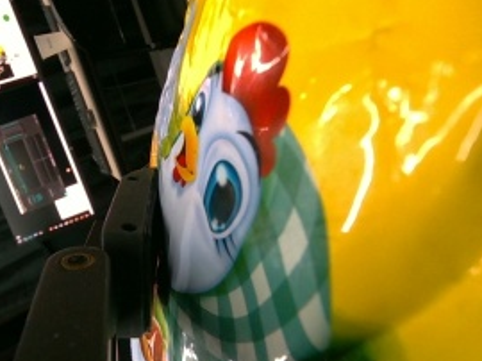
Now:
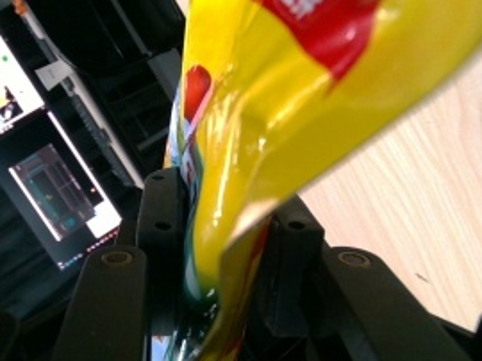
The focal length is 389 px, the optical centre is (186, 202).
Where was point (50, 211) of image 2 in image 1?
[20, 182]
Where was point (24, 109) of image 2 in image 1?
[15, 74]
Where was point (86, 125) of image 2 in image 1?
[75, 104]
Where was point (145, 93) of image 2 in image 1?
[142, 86]
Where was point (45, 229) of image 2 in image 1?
[11, 200]
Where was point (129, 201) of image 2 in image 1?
[103, 189]
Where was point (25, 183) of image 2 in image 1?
[0, 148]
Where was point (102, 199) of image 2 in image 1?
[76, 181]
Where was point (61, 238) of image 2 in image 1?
[25, 212]
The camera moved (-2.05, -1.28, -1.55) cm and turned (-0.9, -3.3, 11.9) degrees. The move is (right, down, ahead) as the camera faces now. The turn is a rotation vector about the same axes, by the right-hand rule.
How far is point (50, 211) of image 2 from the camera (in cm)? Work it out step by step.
In image 1: (20, 182)
Lens distortion: small
With the camera's turn undone = (20, 182) rotated by (0.9, 3.3, -11.9) degrees = (45, 208)
Parallax in x = 45 − 50 = -5 px, too small to triangulate
Estimated depth ≈ 170.9 cm
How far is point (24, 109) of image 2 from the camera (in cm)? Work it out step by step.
In image 1: (15, 74)
Lens distortion: small
With the camera's turn undone = (15, 74) rotated by (0.9, 3.3, -11.9) degrees = (18, 106)
Parallax in x = 18 − 24 = -6 px, too small to triangulate
Estimated depth ≈ 165.1 cm
